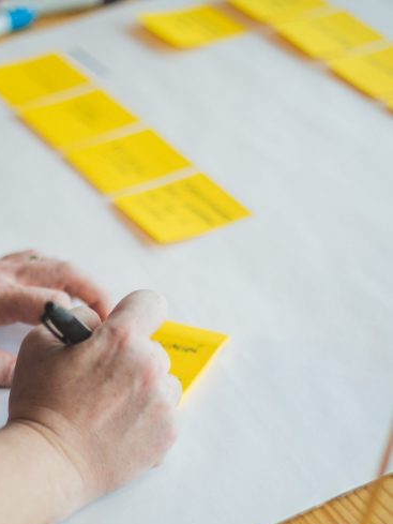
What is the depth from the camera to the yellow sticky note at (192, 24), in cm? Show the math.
Edges: (139, 19), (245, 30)
True size parallel to the image plane ≈ 10.1 cm
Apparent size = √((245 − 139)² + (30 − 19)²) = 107 px
Focal length ≈ 1560 px
Distance = focal length × true size ÷ apparent size = 1560 × 10.1 ÷ 107 = 147.3 cm
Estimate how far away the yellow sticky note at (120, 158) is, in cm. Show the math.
Edges: (66, 157), (190, 165)
True size parallel to the image plane ≈ 10.3 cm
Apparent size = √((190 − 66)² + (165 − 157)²) = 124 px
Distance = focal length × true size ÷ apparent size = 1560 × 10.3 ÷ 124 = 129.6 cm
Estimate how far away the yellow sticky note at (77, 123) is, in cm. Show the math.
Edges: (18, 113), (136, 121)
True size parallel to the image plane ≈ 10.2 cm
Apparent size = √((136 − 18)² + (121 − 113)²) = 118 px
Distance = focal length × true size ÷ apparent size = 1560 × 10.2 ÷ 118 = 134.8 cm
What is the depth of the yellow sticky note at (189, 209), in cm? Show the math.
Edges: (113, 200), (249, 215)
True size parallel to the image plane ≈ 10.8 cm
Apparent size = √((249 − 113)² + (215 − 200)²) = 137 px
Distance = focal length × true size ÷ apparent size = 1560 × 10.8 ÷ 137 = 123.0 cm
